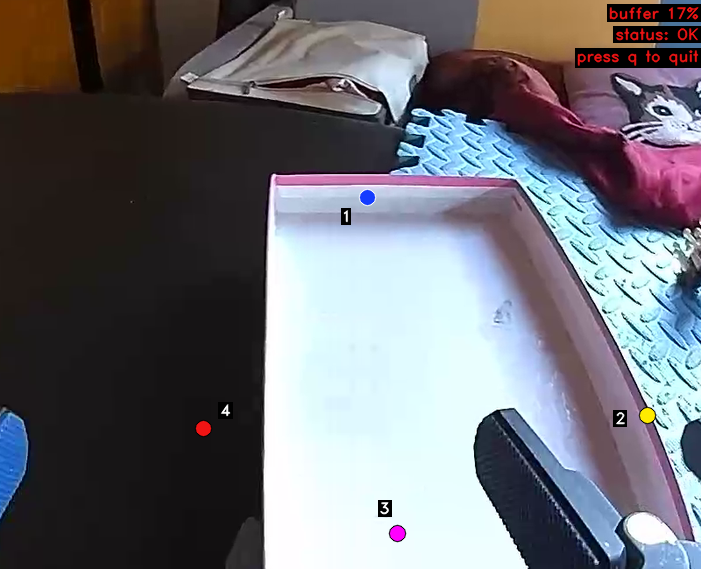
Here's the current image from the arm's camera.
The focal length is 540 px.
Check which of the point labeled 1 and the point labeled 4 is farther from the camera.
The point labeled 1

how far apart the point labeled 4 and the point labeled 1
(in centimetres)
20.4cm

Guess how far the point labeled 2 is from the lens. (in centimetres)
23.8cm

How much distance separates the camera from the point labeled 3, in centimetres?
21.7cm

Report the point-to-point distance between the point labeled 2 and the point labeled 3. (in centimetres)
13.7cm

